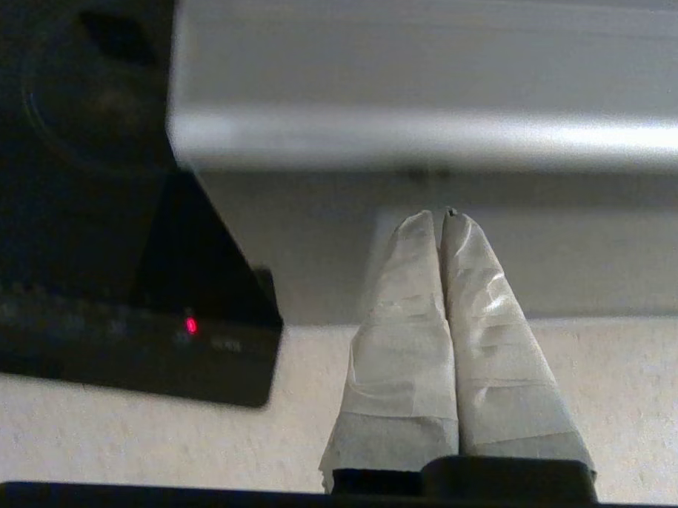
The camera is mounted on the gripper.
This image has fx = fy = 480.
Prompt: Does the gap between the lens and point 92,49 exceed 74 centimeters?
Response: no

Prompt: Could you work out the distance between the small red light located at 191,325 and point 628,412 (cm)? It may not be in the frame, in which case answer "None".
Response: 32.2 centimeters

